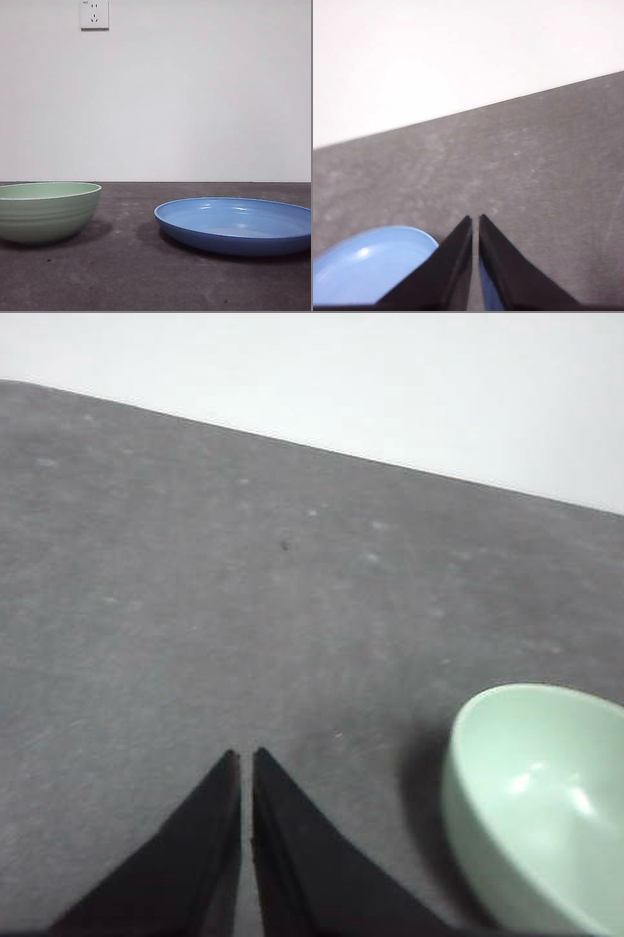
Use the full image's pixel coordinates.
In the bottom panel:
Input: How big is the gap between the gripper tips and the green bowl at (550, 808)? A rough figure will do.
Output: Roughly 0.23 m.
